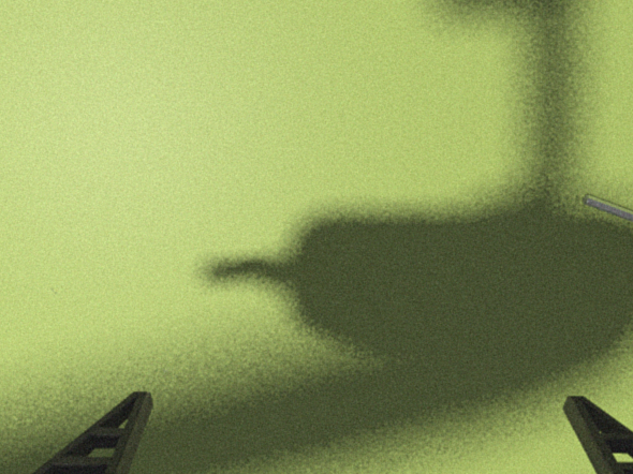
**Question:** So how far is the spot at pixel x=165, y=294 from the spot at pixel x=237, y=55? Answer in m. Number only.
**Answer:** 0.087

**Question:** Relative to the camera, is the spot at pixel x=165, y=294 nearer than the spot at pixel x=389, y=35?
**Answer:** no

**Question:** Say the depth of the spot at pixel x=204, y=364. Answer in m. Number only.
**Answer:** 0.190

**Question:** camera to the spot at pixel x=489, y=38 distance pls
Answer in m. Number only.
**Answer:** 0.155

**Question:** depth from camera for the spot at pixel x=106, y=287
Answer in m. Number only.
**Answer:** 0.176

